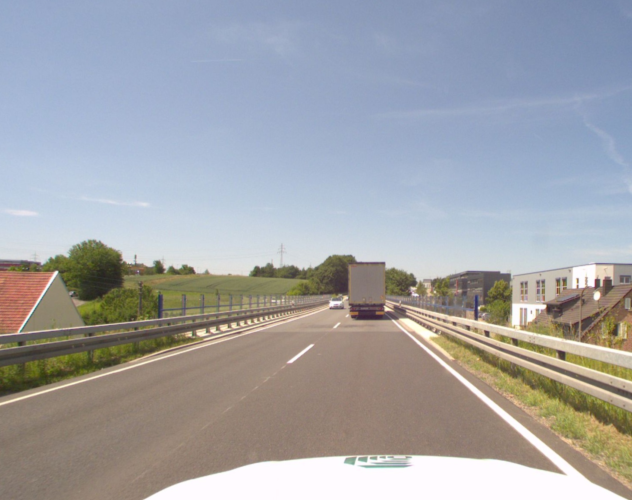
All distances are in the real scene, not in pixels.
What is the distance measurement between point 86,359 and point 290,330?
11373mm

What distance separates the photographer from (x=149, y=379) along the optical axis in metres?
8.57

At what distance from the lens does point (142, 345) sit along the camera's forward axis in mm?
12755

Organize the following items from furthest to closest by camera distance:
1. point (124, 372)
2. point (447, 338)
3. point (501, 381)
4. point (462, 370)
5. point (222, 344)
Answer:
point (222, 344) → point (447, 338) → point (124, 372) → point (462, 370) → point (501, 381)

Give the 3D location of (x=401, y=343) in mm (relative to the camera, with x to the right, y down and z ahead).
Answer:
(2958, 3149, 13803)

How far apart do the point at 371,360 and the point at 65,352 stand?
674 cm

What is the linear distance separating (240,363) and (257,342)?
4.69 m

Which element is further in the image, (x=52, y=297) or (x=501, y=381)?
(x=52, y=297)

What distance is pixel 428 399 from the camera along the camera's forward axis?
5.87 metres

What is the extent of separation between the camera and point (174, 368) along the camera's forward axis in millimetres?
10013

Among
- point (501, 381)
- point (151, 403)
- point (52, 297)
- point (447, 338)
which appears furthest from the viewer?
point (52, 297)

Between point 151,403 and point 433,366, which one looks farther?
point 433,366

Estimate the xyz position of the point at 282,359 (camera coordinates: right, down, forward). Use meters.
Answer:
(-0.82, 2.78, 10.71)

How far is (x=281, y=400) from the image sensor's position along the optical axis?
640 cm

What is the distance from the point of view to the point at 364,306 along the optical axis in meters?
31.4

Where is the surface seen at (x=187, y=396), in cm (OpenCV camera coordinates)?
(-203, 234, 684)

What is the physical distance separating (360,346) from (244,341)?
4.66m

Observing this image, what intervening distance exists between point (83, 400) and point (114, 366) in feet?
12.0

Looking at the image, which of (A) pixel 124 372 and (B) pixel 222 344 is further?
(B) pixel 222 344

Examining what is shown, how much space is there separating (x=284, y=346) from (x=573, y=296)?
138ft

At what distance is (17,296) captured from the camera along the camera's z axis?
43.4 metres

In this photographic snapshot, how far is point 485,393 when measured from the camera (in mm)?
6255

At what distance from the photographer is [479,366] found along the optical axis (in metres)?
8.56
